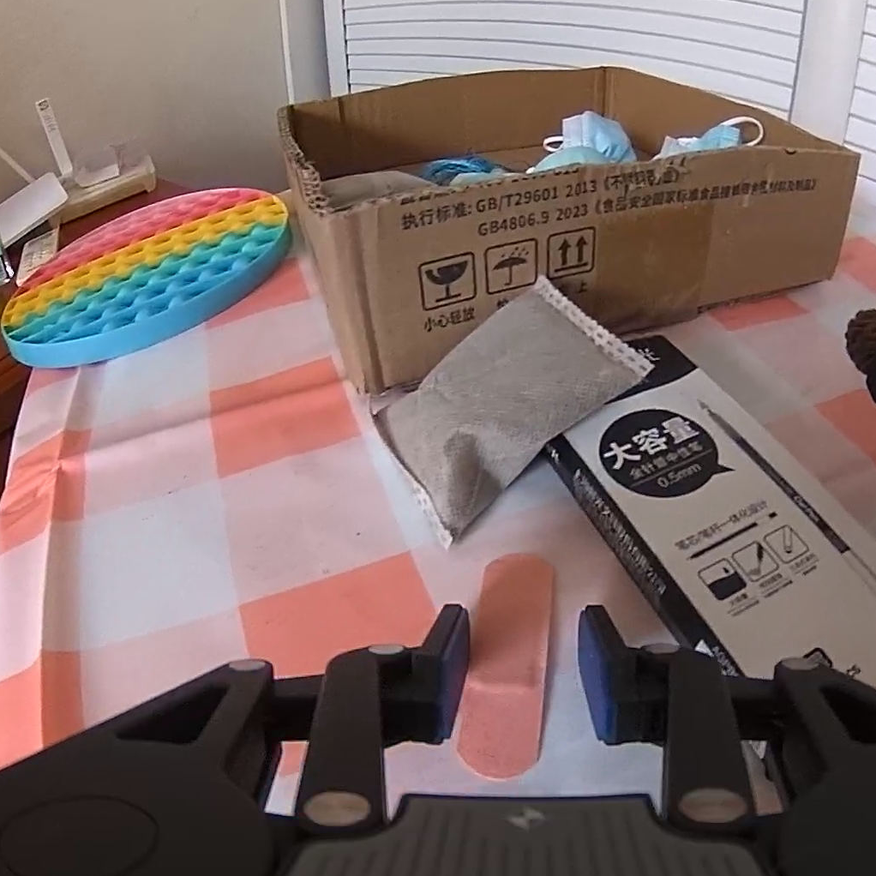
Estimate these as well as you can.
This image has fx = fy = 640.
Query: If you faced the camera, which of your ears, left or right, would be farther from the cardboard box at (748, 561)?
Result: right
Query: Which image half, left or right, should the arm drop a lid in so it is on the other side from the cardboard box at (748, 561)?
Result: left
